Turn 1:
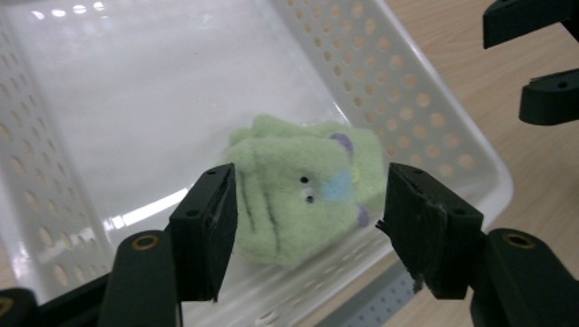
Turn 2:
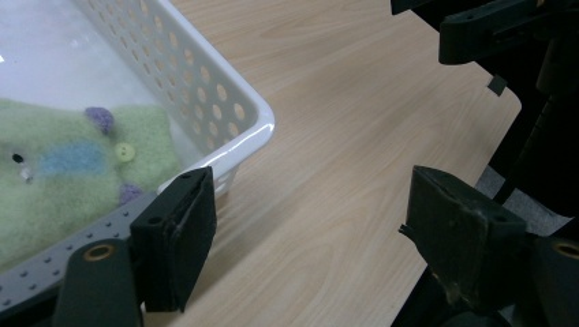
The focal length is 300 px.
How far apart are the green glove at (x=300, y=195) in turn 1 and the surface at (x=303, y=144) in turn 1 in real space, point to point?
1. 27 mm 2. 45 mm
1.
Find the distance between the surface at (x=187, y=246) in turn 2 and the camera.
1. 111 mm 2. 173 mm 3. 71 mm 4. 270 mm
3.
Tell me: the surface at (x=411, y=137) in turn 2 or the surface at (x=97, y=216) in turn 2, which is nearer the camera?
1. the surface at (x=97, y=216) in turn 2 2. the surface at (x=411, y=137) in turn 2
1.
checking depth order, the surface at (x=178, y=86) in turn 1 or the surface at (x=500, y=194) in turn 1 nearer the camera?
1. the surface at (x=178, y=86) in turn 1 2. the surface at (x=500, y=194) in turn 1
2.
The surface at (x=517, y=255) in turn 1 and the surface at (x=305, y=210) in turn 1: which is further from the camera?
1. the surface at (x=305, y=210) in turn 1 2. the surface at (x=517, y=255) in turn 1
1.
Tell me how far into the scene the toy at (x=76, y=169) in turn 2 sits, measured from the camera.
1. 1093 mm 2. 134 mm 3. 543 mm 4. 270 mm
2.
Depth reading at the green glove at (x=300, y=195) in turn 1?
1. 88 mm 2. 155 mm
2.
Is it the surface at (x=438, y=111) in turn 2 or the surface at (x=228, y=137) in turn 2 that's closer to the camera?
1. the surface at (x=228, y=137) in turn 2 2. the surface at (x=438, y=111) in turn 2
1.
